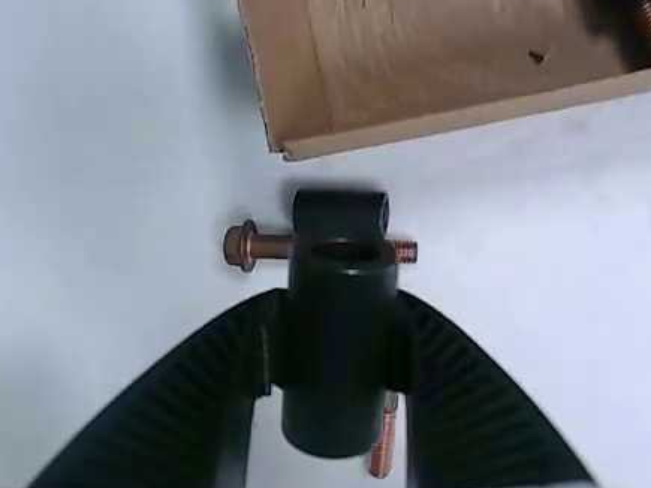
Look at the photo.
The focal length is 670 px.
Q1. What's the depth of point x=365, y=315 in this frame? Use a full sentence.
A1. The camera's distance to point x=365, y=315 comes out to 0.124 metres.

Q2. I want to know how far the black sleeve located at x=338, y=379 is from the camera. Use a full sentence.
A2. The distance between the lens and the black sleeve located at x=338, y=379 is 0.127 metres.

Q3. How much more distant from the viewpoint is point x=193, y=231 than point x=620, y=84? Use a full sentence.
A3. The distance from the camera to point x=193, y=231 minus the distance to point x=620, y=84 comes out to 0.117 metres.

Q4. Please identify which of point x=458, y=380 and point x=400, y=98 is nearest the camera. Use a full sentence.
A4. Comparing point x=458, y=380 and point x=400, y=98, the smaller distance from the camera belongs to point x=458, y=380.

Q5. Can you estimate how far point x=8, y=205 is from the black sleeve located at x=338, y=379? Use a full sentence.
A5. The segment joining the black sleeve located at x=338, y=379 and point x=8, y=205 has a length of 0.232 metres.

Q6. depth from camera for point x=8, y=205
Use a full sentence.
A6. The z-distance from the camera to point x=8, y=205 is 0.306 metres.

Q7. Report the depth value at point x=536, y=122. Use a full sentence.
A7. The depth at point x=536, y=122 is 0.237 metres.

